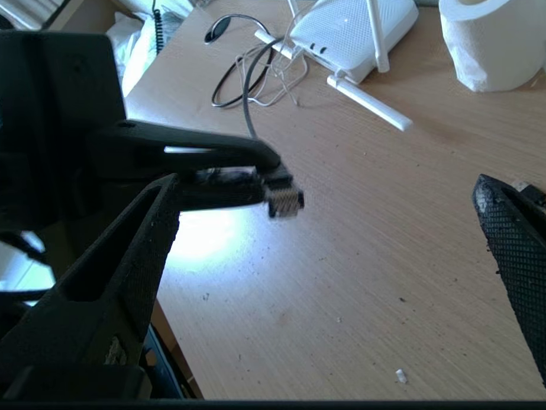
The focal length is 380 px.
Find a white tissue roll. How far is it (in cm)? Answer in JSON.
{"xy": [489, 18], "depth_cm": 33.1}
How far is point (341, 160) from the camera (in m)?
0.466
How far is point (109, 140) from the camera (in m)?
0.164
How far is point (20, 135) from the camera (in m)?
0.158
